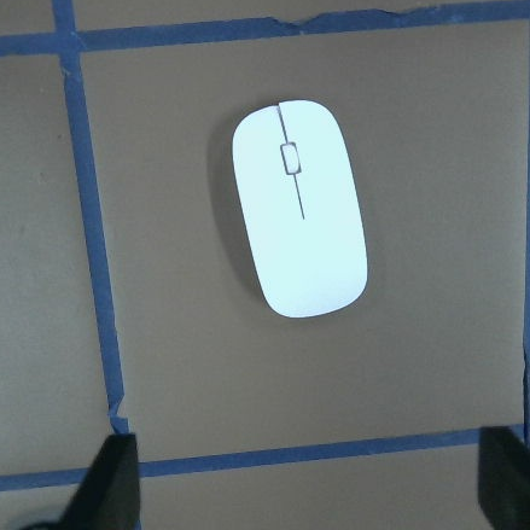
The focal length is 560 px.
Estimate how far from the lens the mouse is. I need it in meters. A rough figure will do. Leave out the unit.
0.28
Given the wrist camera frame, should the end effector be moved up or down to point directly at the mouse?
up
